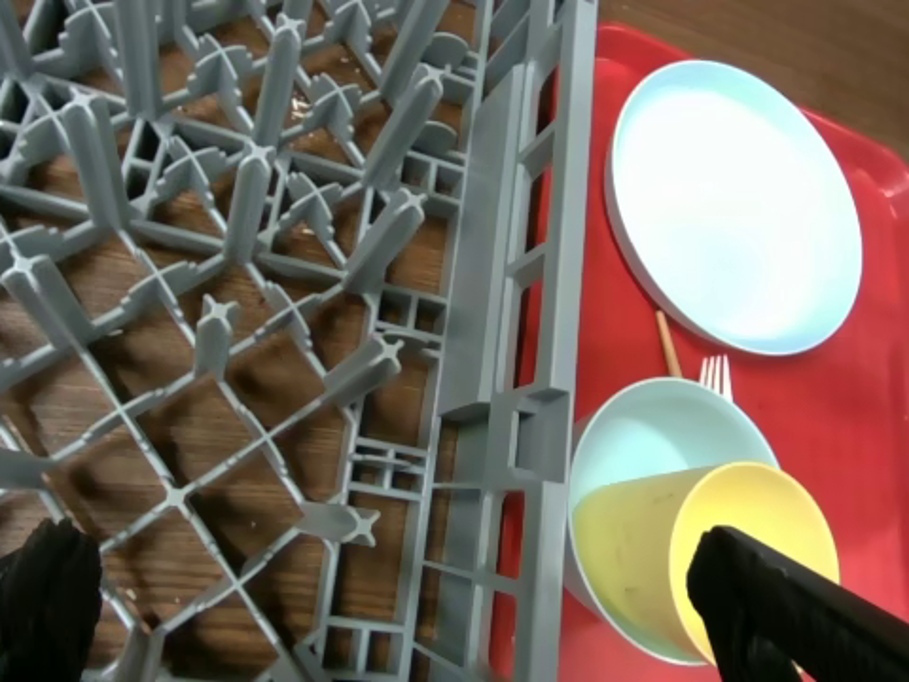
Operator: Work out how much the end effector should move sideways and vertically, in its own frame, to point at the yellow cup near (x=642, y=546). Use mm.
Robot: 88 mm right and 89 mm down
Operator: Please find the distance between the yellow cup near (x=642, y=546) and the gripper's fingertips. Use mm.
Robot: approx. 156 mm
